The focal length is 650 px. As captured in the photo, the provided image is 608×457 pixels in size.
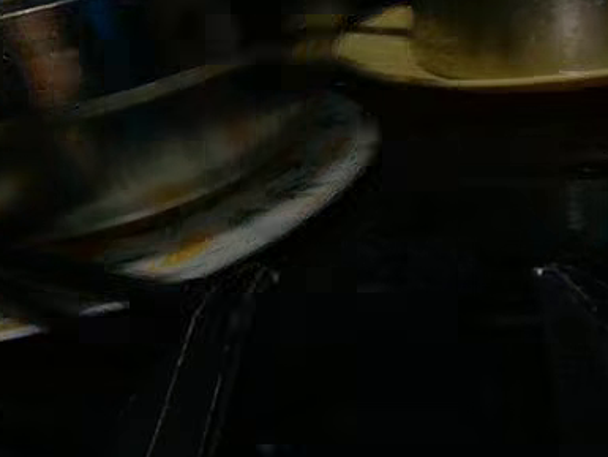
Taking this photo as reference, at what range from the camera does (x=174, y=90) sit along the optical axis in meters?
0.178

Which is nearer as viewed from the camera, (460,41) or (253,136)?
(253,136)

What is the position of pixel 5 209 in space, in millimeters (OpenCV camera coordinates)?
(-84, -6, 189)

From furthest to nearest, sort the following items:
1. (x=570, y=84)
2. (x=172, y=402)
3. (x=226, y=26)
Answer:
(x=570, y=84), (x=226, y=26), (x=172, y=402)

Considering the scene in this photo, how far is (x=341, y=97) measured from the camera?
0.269 metres

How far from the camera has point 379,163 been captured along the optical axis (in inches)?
9.07

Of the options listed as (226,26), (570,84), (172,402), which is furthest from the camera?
(570,84)

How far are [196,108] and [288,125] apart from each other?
0.147 feet

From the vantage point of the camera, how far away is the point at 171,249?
20.4 centimetres

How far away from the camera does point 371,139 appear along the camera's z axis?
23.3 centimetres

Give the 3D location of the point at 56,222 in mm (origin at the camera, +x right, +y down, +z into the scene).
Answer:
(-72, -2, 195)

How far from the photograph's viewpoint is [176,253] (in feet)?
0.660

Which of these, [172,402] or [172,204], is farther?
[172,204]

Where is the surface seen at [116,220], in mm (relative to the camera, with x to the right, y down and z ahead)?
(-56, -3, 198)

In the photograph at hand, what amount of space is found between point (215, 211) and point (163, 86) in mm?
52

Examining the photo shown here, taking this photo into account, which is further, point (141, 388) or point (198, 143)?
point (198, 143)

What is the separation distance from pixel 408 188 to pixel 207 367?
103mm

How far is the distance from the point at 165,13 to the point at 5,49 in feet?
0.125

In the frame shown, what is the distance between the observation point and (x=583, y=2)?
229 mm

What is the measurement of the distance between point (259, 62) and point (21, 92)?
6.5cm

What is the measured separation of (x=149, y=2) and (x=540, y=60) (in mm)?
154

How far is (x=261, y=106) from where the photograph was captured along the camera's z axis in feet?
0.667

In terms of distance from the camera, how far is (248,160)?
0.213 meters
